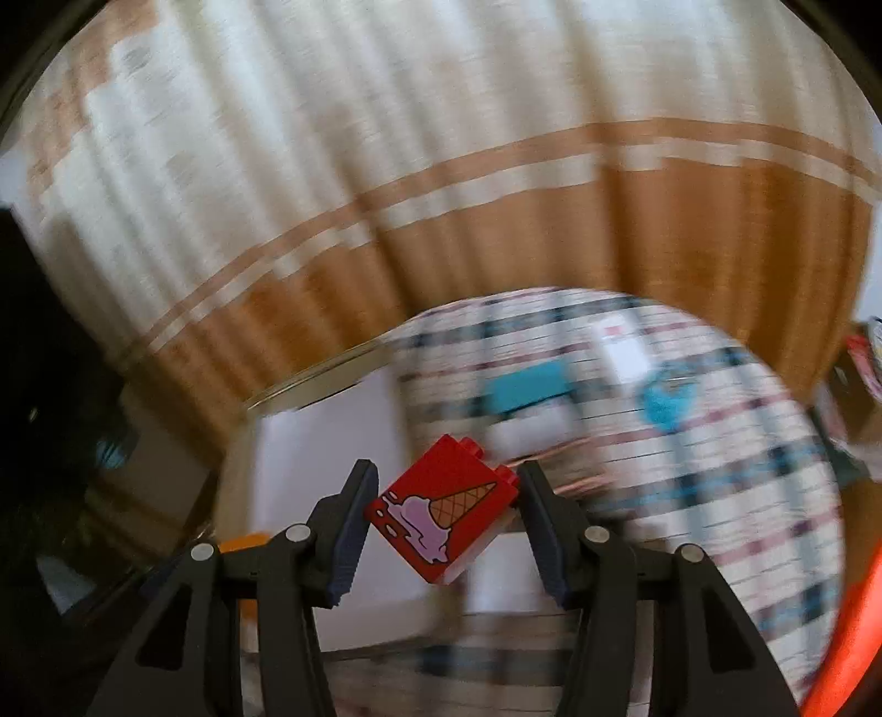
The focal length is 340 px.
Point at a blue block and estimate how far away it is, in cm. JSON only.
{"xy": [512, 391], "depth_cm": 26.7}
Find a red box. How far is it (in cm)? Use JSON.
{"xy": [448, 504], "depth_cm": 9.9}
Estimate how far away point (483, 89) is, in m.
0.281
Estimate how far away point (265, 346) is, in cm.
63.6
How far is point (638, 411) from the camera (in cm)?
24.1
